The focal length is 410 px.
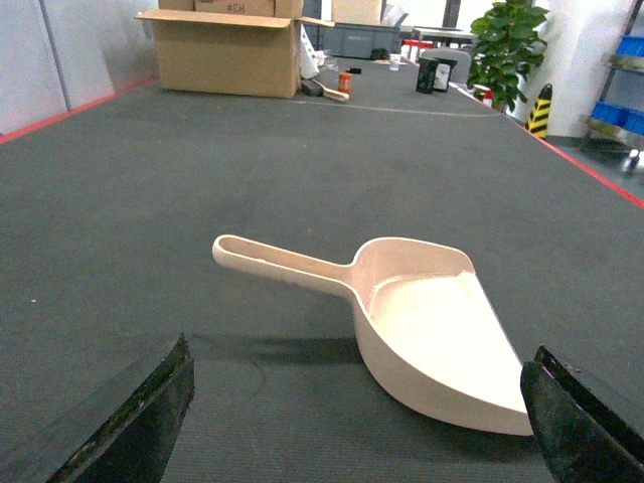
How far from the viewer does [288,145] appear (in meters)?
1.01

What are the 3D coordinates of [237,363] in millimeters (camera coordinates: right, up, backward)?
(-83, -99, -360)

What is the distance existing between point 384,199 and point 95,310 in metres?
0.48

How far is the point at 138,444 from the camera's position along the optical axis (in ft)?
0.25

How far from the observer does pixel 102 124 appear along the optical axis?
113.5cm

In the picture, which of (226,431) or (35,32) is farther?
(35,32)

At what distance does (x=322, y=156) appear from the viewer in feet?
3.08

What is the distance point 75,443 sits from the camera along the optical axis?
2.55 inches

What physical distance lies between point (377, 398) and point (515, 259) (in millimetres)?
317

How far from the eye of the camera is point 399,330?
39.7 centimetres

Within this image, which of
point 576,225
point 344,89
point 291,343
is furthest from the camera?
point 344,89

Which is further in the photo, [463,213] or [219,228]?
[463,213]

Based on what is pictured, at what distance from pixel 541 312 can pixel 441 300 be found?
109 millimetres

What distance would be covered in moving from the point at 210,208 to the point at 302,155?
353 millimetres

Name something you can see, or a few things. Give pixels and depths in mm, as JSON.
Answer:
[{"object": "tray", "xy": [427, 326], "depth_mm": 407}]

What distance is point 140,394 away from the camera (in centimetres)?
7.8

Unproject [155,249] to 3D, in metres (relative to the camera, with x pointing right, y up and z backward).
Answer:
(-0.226, 0.004, -0.523)

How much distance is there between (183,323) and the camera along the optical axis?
0.40m
